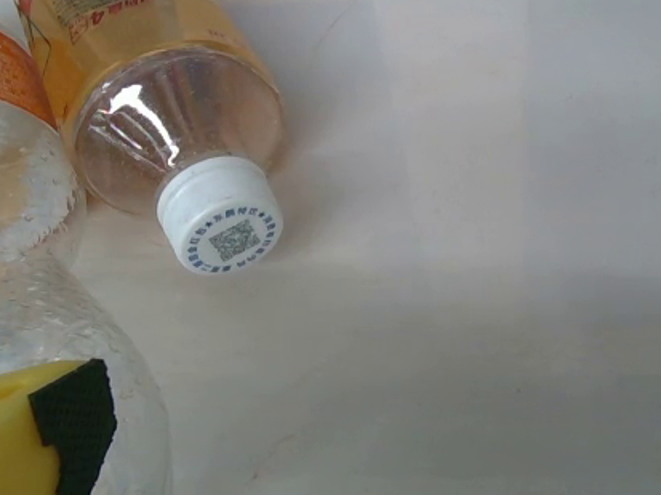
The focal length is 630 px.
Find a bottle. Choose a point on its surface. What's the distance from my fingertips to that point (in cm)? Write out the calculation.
Where the fingertips would meet: pixel (417, 396), depth ≈ 9.4 cm
Bottle: pixel (164, 98), depth ≈ 17.5 cm
Ahead = object depth - fingertip depth = 17.5 - 9.4 = 8.1 cm
Right of the fingertips ≈ -7.0 cm
Down from the fingertips ≈ -5.4 cm
Total distance = √(ahead² + right² + down²) = √(8.1² + (-7.0)² + (-5.4)²) = 12.0 cm
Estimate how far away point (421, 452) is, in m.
0.156
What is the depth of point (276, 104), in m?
0.200
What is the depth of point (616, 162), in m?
0.206
